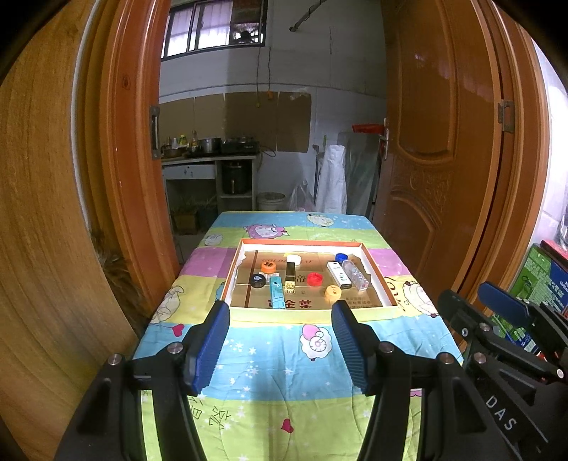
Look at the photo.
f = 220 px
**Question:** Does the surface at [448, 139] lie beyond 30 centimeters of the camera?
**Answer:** Yep

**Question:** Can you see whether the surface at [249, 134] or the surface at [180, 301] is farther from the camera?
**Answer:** surface at [249, 134]

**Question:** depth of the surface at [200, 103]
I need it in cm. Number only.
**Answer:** 183

